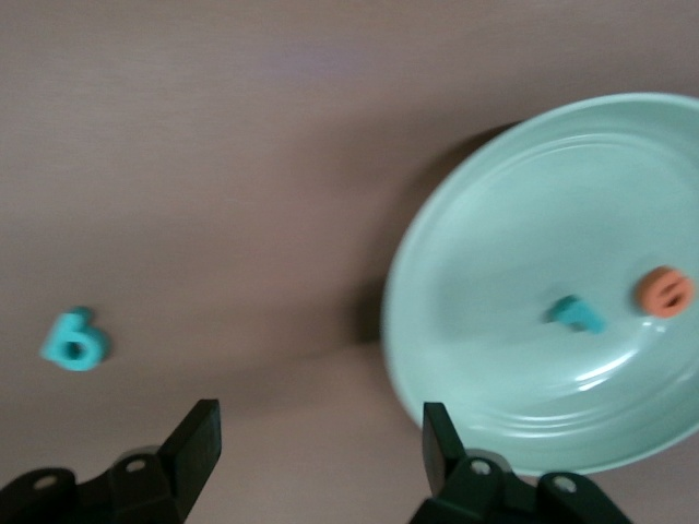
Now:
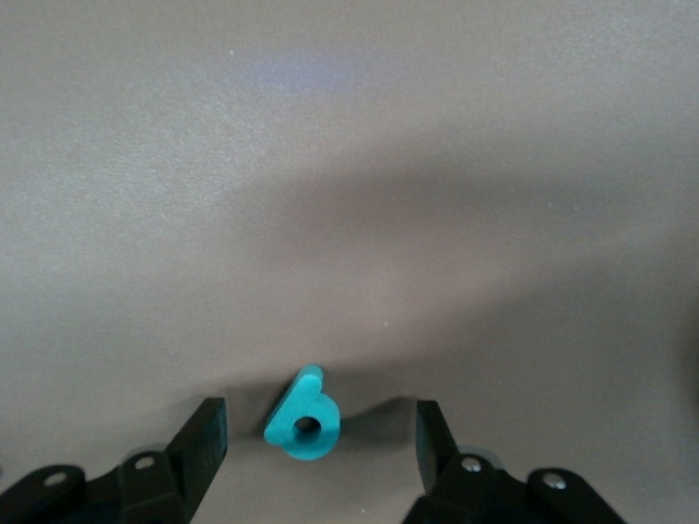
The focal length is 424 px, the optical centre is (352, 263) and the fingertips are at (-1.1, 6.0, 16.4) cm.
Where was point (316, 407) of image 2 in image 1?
[78, 335]
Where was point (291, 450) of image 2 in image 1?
[60, 363]
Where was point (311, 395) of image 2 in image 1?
[70, 327]
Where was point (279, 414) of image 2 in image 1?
[48, 339]
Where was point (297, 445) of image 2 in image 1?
[65, 360]
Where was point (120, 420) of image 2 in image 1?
out of view
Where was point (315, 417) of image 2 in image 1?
[77, 342]
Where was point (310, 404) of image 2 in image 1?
[71, 333]
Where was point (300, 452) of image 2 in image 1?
[69, 365]
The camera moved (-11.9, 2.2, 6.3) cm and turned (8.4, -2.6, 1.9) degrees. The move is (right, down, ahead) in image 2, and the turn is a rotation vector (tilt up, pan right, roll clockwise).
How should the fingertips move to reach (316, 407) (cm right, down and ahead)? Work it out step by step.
Same point in image 1: (78, 335)
Lens distortion: small
Without the rotation = (78, 335) rotated by (-8.4, 2.6, -1.9) degrees = (98, 407)
Shift in x = 98 − 316 = -218 px
Pixels from centre = 98 − 352 = -254 px
Depth = (focal length × move right − pixels from centre × move ahead) ÷ shift = (424 × (-11.9) − (-254) × 6.3) ÷ (-218) = (-5045.6 − (-1600.2)) ÷ (-218) = -3445.4 ÷ (-218) = 15.8 cm
Right of the camera = (x − centre x) × depth ÷ focal length = (316 − 352) × 15.8 ÷ 424 = -1.3 cm
Down from the camera = (y − centre y) × depth ÷ focal length = (407 − 263) × 15.8 ÷ 424 = 5.4 cm
From the fingertips = (right, down, depth) − fingertips = (-1.3, 5.4, 15.8) − (-1.1, 6.0, 16.4) = (-0.2, -0.6, -0.6) cm
Between the fingers? yes
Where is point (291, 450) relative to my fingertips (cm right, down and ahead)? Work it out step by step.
Same point in image 1: (60, 363)
Lens distortion: small
Without the rotation = (60, 363) rotated by (-8.4, 2.6, -1.9) degrees = (79, 437)
Shift in x = 79 − 291 = -212 px
Pixels from centre = 79 − 352 = -273 px
Depth = (focal length × move right − pixels from centre × move ahead) ÷ shift = (424 × (-11.9) − (-273) × 6.3) ÷ (-212) = (-5045.6 − (-1719.9)) ÷ (-212) = -3325.7 ÷ (-212) = 15.7 cm
Right of the camera = (x − centre x) × depth ÷ focal length = (291 − 352) × 15.7 ÷ 424 = -2.3 cm
Down from the camera = (y − centre y) × depth ÷ focal length = (450 − 263) × 15.7 ÷ 424 = 6.9 cm
From the fingertips = (right, down, depth) − fingertips = (-2.3, 6.9, 15.7) − (-1.1, 6.0, 16.4) = (-1.2, 0.9, -0.7) cm
Between the fingers? yes
